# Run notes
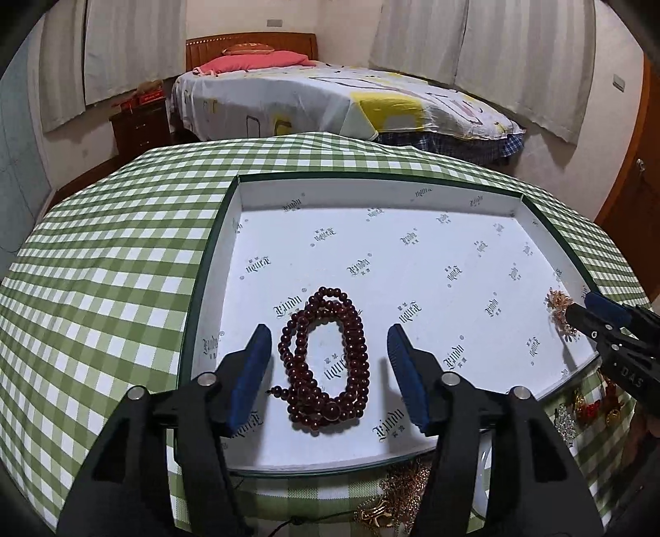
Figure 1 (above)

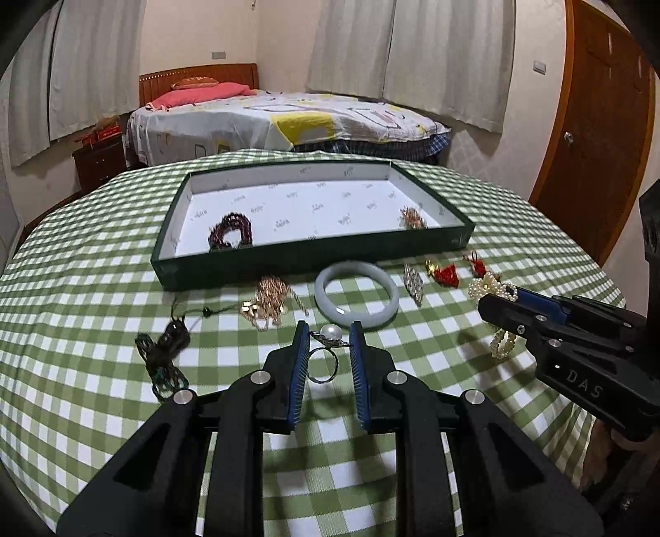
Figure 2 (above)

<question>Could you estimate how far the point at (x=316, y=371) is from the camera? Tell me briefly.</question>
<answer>It's roughly 15.4 centimetres from the lens.</answer>
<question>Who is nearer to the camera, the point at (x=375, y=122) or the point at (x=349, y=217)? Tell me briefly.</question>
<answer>The nearer one is the point at (x=349, y=217).</answer>
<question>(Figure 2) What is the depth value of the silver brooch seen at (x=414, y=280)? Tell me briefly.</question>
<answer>Depth: 21.9 centimetres.</answer>
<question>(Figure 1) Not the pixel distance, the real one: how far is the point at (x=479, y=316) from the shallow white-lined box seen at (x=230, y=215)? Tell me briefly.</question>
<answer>They're about 20.2 centimetres apart.</answer>
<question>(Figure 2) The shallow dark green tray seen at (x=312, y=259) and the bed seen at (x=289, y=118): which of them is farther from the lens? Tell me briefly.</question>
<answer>I think the bed.</answer>
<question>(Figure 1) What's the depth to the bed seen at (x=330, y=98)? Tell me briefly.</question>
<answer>Looks like 42.5 centimetres.</answer>
